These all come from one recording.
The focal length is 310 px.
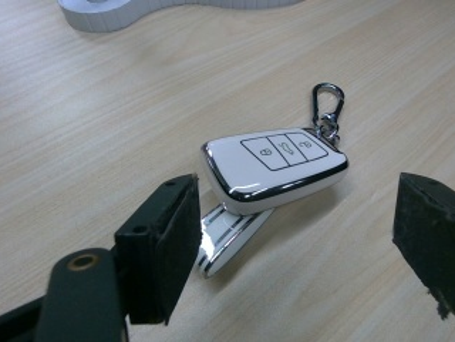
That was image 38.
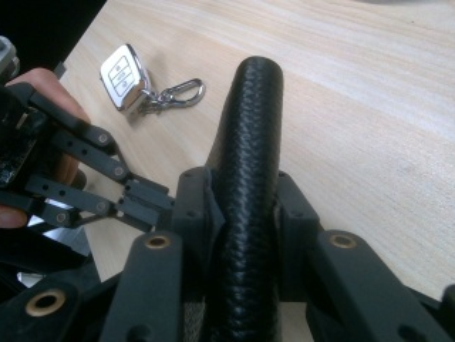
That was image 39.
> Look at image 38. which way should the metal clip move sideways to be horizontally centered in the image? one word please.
left
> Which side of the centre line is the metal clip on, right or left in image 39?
left
